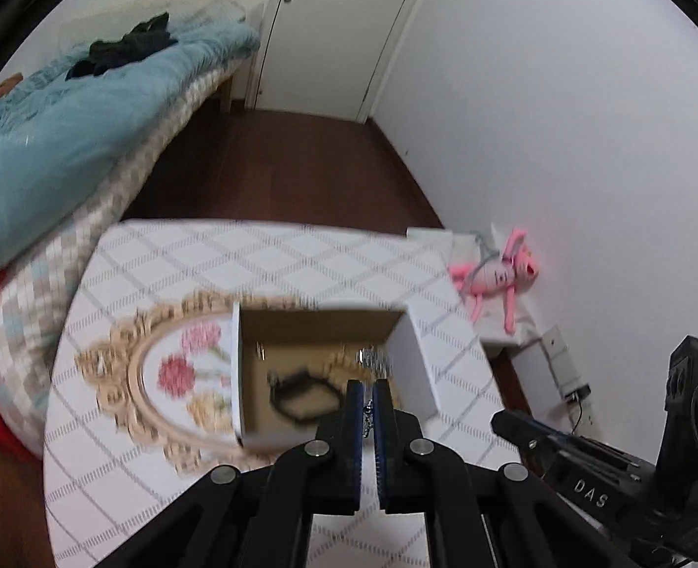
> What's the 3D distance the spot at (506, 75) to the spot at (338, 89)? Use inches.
Roughly 54.6 in.
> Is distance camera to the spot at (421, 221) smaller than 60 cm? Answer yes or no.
No
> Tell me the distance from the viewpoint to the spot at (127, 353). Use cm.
25.8 cm from the camera.
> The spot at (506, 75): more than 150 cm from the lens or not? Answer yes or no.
No
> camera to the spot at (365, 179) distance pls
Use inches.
It's 60.8 in away.
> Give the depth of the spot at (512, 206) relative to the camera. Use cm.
It's about 89.7 cm away.
